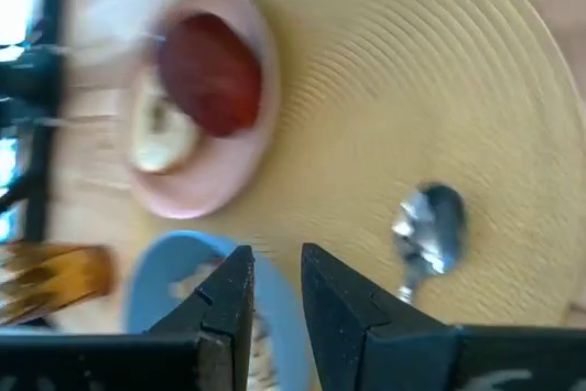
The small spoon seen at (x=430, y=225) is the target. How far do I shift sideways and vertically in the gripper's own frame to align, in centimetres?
8.9 cm right / 2.3 cm down
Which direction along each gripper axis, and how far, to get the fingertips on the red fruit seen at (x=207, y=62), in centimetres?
3.3 cm left / 5.8 cm up / 15.0 cm forward
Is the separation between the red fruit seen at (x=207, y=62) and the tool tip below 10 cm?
No
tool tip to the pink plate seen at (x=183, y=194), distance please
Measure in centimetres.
Roughly 22.3 cm
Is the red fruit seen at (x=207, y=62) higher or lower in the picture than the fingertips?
Higher
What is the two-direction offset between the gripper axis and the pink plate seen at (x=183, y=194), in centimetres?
6.4 cm left / 5.2 cm down
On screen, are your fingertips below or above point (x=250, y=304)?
Above
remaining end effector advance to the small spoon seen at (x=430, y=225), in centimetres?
Roughly 7.7 cm
